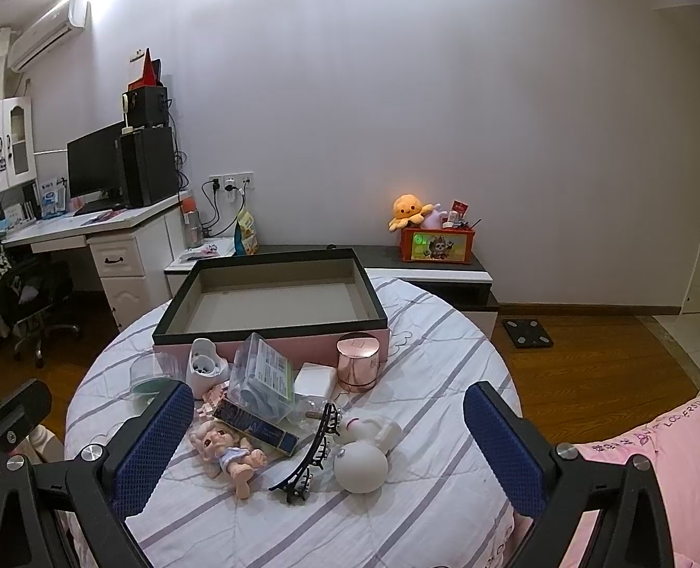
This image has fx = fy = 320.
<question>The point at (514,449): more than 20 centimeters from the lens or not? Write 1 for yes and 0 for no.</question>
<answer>0</answer>
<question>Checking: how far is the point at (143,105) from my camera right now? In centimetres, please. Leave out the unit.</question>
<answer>107</answer>
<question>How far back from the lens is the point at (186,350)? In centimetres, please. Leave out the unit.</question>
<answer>33</answer>
